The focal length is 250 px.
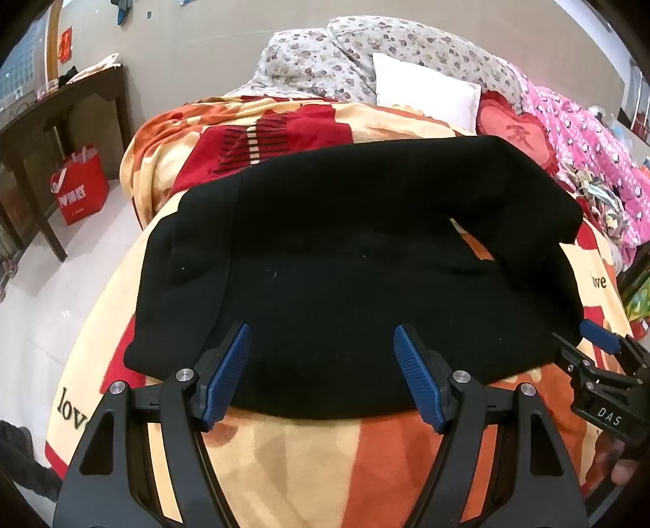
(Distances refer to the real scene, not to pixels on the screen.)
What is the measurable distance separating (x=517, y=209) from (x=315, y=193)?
206 mm

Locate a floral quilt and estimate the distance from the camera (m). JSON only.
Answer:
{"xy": [366, 53], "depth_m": 0.638}

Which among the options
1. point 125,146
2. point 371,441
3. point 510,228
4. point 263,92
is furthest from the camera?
point 125,146

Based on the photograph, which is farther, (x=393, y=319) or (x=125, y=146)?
(x=125, y=146)

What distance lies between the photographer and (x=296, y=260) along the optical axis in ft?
0.637

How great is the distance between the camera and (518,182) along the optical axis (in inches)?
7.34

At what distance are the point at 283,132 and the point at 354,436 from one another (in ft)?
1.065

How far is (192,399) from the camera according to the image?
66mm

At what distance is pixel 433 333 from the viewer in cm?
16.7

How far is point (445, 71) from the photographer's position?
636 mm

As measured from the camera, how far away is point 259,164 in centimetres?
17.6

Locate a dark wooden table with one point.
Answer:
(53, 122)

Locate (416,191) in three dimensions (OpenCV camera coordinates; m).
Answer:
(0.084, -0.065, 0.204)

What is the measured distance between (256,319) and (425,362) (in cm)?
11.2

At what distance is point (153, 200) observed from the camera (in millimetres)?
356

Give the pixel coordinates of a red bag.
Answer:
[81, 183]

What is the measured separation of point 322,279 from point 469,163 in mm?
176

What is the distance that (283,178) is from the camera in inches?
6.94

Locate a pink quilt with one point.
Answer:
(589, 142)

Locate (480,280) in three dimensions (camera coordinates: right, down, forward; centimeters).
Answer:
(15.4, 1.4, 20.7)

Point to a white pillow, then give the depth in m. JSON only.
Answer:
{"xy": [423, 94], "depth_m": 0.615}

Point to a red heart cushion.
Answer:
(520, 134)

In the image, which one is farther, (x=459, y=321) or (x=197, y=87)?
(x=197, y=87)
